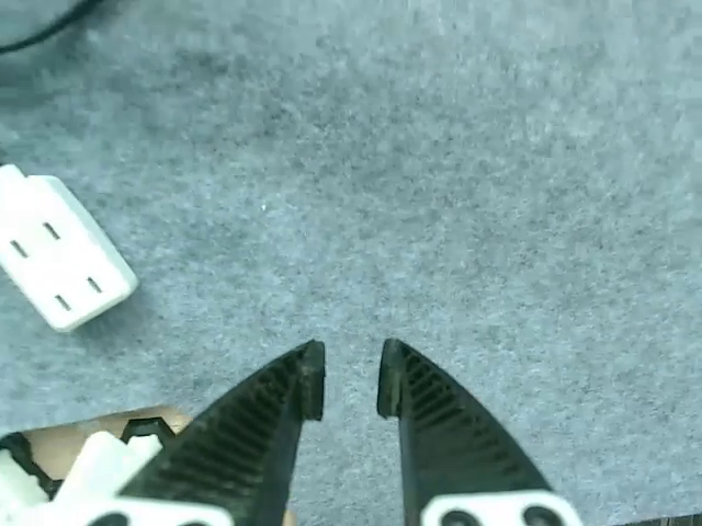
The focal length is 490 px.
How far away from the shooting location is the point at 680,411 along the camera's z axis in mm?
275

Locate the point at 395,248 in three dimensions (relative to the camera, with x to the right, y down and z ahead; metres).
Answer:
(0.014, -0.007, 0.216)

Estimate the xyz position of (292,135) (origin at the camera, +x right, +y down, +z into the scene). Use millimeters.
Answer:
(-28, -51, 195)

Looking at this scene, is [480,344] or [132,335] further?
[480,344]

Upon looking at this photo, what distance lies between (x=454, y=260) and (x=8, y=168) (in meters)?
0.175

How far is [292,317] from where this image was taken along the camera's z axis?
21.1 centimetres

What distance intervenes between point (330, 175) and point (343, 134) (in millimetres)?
17

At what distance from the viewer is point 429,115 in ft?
0.678

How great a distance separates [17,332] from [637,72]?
0.282m

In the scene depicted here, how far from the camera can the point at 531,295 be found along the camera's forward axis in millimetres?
237

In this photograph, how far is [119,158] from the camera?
0.183 meters

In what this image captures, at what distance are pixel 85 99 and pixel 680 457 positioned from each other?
345 mm

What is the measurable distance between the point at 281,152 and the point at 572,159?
13.1cm

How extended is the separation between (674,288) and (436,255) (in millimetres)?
133

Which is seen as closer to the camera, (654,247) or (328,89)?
(328,89)

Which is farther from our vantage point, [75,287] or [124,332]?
[124,332]

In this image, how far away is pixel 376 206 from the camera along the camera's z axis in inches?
8.25

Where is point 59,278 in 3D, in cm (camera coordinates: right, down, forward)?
(-10.4, 0.5, 17.1)

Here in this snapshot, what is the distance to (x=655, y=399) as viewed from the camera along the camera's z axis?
0.882 feet

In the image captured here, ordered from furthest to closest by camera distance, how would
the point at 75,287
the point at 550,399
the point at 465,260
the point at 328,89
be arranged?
the point at 550,399
the point at 465,260
the point at 328,89
the point at 75,287

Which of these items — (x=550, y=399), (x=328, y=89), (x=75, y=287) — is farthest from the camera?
(x=550, y=399)

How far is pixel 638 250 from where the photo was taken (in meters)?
0.245

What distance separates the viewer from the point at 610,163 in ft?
0.759
